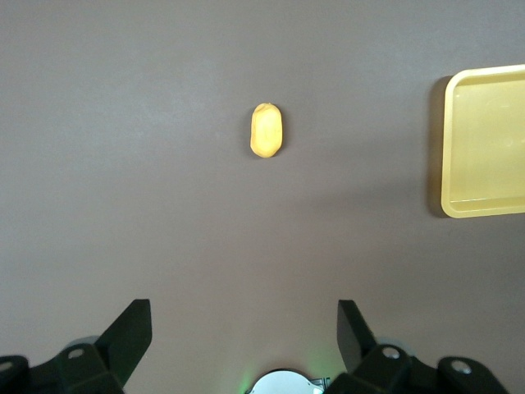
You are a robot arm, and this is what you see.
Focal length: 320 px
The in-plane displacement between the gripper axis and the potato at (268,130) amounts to 1.6 cm right and 14.5 cm up.
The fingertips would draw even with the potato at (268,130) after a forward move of 37.7 cm.
